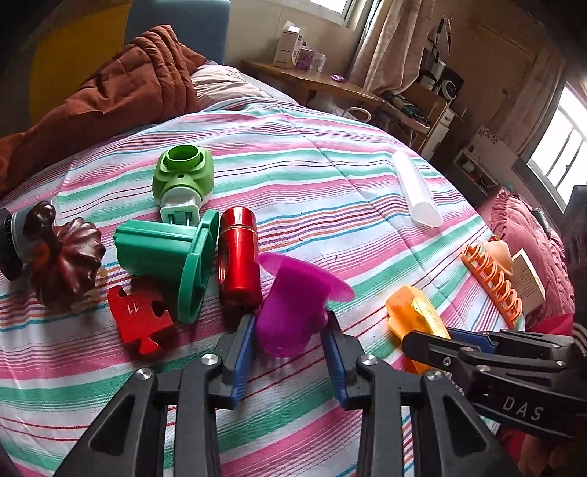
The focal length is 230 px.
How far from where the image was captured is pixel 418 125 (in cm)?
113.8

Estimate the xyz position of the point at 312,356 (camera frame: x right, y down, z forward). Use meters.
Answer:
(0.014, 0.058, 0.121)

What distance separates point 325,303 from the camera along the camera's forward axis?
10.8 cm

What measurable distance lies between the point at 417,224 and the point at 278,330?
8.71 inches

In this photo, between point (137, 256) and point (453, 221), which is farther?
point (453, 221)

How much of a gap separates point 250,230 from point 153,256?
0.063 meters

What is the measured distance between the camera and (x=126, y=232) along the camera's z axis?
104 mm

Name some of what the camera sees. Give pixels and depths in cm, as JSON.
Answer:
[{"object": "magenta funnel-shaped cup", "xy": [293, 305], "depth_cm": 10.5}, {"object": "red cylinder", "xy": [237, 257], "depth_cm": 12.6}, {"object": "striped bed", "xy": [330, 176], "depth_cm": 24.6}]

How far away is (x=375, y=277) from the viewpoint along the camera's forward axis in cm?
17.0

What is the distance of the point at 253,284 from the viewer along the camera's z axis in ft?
0.394

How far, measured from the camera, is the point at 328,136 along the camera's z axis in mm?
324

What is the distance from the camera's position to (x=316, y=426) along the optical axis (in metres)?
0.095

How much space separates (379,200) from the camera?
9.42 inches

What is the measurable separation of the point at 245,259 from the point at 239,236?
0.056 ft

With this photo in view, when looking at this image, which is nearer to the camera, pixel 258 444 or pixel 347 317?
pixel 258 444

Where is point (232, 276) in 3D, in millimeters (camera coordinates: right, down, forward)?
(-30, 11, 118)

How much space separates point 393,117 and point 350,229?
1.524 meters

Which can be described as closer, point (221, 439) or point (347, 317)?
point (221, 439)
